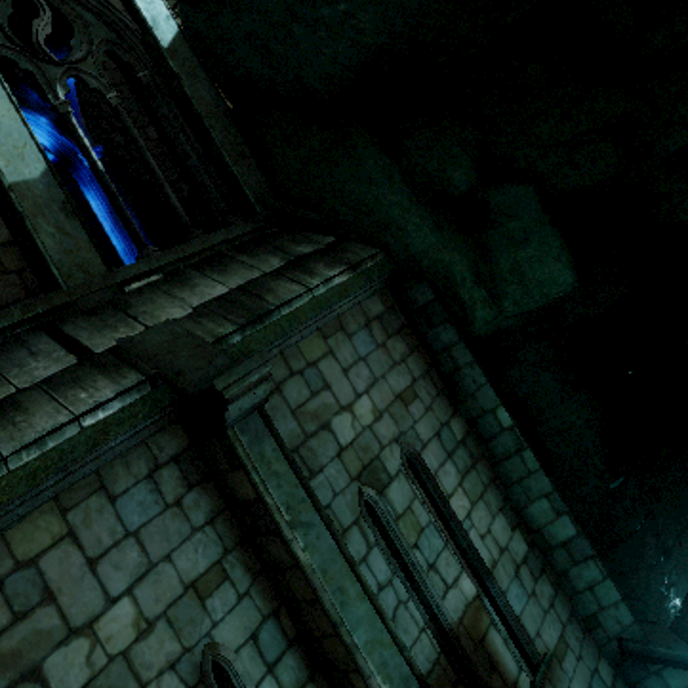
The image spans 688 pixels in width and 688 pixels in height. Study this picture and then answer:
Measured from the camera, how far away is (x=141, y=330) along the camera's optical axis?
19.3ft

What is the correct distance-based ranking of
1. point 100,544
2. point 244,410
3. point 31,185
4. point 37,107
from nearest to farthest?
point 100,544, point 244,410, point 31,185, point 37,107

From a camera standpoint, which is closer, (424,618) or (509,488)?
(424,618)

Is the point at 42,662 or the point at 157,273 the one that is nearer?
the point at 42,662

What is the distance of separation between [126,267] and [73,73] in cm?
311

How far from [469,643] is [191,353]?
15.0ft

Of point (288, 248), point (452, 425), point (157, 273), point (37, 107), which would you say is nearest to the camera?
point (157, 273)

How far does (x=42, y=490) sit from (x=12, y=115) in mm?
4189

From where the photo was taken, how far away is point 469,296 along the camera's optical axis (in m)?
8.55

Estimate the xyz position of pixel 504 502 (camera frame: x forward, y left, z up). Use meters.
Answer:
(8.72, -2.05, -2.06)

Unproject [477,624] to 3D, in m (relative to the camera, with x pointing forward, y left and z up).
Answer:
(7.54, -1.45, -3.17)

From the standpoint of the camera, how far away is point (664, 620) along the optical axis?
1269 centimetres

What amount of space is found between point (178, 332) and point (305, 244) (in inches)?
109

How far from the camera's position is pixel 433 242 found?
830 centimetres

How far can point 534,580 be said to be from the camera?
859cm

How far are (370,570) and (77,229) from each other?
4.80 metres

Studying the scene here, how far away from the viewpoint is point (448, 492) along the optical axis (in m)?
8.01

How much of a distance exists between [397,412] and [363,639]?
2.88 metres

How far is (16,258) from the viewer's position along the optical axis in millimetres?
6047

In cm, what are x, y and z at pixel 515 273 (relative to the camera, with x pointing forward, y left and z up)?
(862, -224, 99)

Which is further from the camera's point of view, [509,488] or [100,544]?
[509,488]

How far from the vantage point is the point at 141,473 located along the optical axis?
5.24 meters

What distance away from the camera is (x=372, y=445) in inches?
290
